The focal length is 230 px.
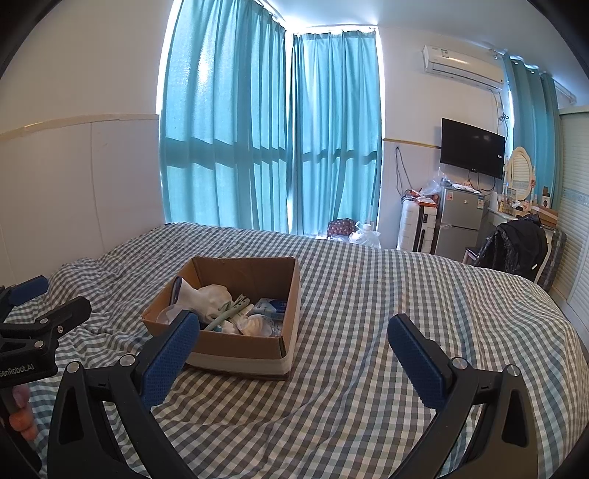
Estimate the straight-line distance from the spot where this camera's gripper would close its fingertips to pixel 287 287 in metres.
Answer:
0.306

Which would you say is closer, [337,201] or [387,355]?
[387,355]

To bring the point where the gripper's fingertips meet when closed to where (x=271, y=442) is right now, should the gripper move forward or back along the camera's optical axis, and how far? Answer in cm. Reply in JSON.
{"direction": "forward", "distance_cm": 7.1}

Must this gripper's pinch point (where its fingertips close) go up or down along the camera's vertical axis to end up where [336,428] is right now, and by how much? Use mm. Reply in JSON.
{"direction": "down", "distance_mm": 184}

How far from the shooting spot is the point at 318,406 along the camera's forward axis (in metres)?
0.249

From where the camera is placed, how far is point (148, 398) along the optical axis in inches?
2.10

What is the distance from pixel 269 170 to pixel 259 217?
438 millimetres

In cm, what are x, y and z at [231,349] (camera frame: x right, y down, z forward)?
(-8.1, 12.9, 26.3)

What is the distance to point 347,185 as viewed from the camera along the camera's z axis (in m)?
2.272

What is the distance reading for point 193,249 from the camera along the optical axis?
677mm

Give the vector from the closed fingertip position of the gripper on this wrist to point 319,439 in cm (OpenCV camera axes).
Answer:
(2.9, 19.4, 7.1)

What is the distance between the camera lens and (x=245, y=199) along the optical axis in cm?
155.2

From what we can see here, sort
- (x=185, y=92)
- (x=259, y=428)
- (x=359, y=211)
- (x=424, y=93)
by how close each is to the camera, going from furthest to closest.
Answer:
(x=359, y=211), (x=424, y=93), (x=185, y=92), (x=259, y=428)

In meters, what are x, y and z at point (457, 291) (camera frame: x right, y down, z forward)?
(0.378, 0.100, 0.421)

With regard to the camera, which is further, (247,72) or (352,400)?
(247,72)

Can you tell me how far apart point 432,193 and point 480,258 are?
895 millimetres

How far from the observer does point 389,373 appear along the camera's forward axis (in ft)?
0.911

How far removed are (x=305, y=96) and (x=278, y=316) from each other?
2.347 meters

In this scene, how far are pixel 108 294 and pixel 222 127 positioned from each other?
1153mm

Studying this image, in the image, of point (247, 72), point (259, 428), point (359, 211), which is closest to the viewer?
point (259, 428)

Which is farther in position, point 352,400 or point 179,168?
point 179,168

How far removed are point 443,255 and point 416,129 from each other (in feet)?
3.849

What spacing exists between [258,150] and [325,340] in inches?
62.80

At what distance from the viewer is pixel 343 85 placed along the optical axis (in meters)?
1.853

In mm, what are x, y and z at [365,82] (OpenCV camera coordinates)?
(712, -1661, 1765)

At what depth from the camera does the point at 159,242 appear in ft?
2.331

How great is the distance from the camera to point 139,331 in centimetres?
35.2
